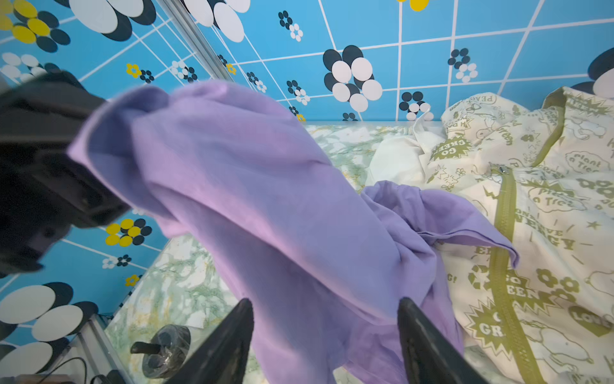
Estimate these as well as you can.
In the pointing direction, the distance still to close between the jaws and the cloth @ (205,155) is 0.045 meters.
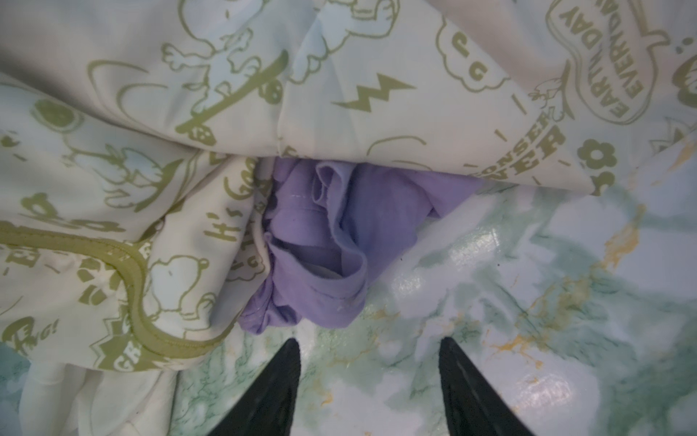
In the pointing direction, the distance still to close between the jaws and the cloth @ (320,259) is 0.036 meters.
